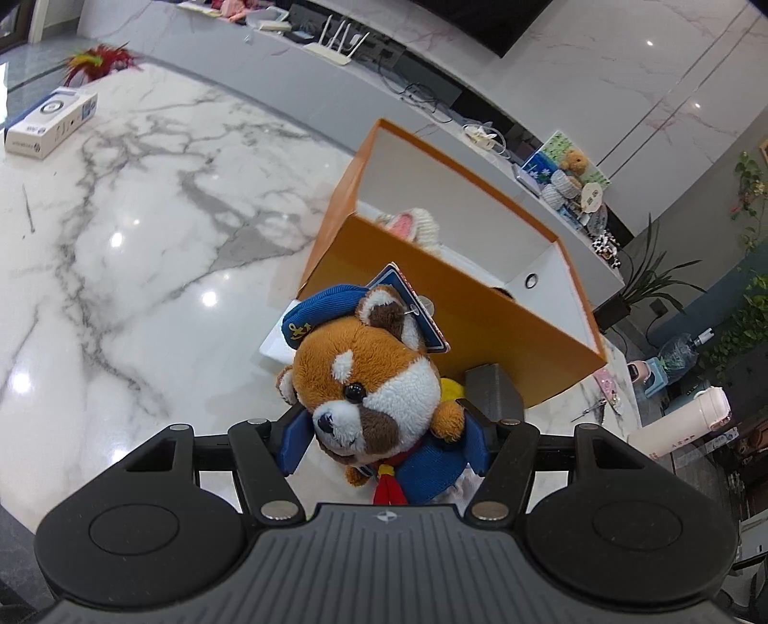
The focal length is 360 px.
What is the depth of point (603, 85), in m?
1.12
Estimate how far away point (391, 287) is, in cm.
13.5
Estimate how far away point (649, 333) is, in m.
2.06
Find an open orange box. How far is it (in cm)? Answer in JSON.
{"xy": [446, 307], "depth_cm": 27.2}
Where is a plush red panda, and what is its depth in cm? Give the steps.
Pixel: (369, 378)
Edge pixels: (315, 428), (433, 365)
Span in the image = √((433 − 315)² + (428 − 365)²) = 134 px
Real span ≈ 4.8 cm
Distance from the camera = focal length × real span ÷ span in the image = 360 × 4.8 ÷ 134 = 12.9 cm
